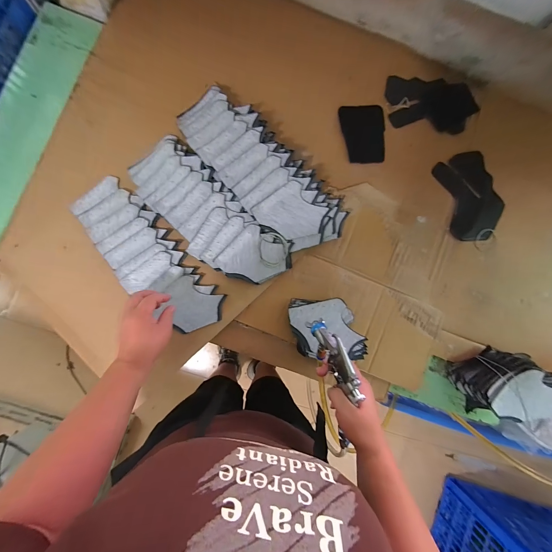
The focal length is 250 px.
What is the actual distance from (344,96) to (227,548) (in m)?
0.701

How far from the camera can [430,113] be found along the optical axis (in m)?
0.552

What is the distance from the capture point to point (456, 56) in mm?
510

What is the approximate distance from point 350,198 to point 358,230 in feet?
0.223

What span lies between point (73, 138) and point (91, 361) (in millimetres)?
436

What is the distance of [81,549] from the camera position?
0.536 feet

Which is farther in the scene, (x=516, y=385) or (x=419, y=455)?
(x=419, y=455)

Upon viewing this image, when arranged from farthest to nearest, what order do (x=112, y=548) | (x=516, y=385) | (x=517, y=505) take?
(x=517, y=505), (x=516, y=385), (x=112, y=548)

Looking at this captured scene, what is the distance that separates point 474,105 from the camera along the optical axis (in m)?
0.567

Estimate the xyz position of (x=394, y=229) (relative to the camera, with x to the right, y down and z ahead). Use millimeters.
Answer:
(246, -96, 526)

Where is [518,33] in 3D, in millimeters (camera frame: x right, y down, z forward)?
(426, -426, 444)

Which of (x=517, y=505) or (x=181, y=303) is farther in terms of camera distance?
(x=517, y=505)

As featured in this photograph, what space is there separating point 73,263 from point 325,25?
27.38 inches

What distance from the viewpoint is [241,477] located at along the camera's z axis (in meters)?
0.224

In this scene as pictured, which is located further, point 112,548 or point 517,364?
point 517,364

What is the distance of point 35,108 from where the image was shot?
516mm

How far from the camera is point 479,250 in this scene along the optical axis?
541 mm

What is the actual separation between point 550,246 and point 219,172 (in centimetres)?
71.0

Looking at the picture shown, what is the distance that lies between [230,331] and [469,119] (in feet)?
2.297

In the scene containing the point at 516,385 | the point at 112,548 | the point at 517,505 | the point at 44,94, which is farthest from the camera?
the point at 517,505

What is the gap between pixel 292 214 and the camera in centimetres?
48.3

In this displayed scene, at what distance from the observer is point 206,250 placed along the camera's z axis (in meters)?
0.476

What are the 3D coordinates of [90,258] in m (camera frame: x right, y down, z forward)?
(-0.370, -0.034, 0.505)
